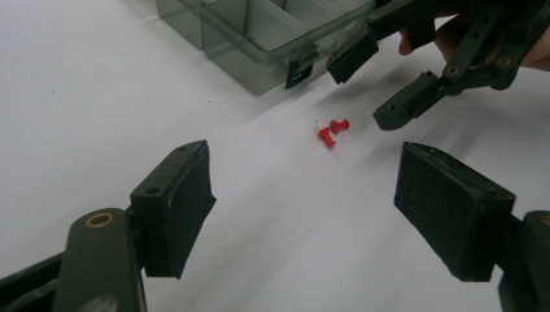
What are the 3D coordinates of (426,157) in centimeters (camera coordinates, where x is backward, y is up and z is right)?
(-8.2, -0.1, 4.4)

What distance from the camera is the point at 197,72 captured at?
0.708 ft

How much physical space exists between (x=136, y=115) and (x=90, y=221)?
131mm

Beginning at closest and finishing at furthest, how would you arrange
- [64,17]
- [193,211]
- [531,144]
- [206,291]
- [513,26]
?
[193,211], [206,291], [513,26], [64,17], [531,144]

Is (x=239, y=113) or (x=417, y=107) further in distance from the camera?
(x=239, y=113)

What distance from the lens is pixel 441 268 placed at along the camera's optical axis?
0.163m

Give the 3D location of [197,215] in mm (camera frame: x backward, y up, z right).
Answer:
(-93, -19, -25)

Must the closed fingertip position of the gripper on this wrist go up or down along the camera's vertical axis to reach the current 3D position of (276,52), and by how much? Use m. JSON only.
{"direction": "up", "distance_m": 0.069}

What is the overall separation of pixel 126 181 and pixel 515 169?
0.283m

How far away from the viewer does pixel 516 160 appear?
22.9cm

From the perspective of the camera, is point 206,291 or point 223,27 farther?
point 223,27

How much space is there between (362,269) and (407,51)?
16.9cm

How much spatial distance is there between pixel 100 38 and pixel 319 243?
221 mm

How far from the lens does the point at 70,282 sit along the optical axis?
5.0 cm

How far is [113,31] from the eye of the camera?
0.224 meters

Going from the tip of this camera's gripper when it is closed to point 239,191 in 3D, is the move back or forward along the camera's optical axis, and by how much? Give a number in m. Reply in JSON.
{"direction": "forward", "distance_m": 0.054}

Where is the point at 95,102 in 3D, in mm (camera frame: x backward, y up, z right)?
(-183, 35, -117)

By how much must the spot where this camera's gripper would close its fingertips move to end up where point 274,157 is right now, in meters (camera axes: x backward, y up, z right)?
(-0.073, 0.001, -0.010)

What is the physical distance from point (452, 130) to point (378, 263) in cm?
14.4

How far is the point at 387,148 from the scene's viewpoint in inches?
8.19

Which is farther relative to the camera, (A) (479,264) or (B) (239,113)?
(B) (239,113)

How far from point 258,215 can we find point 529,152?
24.2 centimetres

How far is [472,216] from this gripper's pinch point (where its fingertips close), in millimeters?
60

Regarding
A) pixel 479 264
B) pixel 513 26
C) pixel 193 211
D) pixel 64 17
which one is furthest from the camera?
pixel 64 17

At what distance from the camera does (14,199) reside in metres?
0.140

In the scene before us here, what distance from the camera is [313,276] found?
14.7cm

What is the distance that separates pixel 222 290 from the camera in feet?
0.442
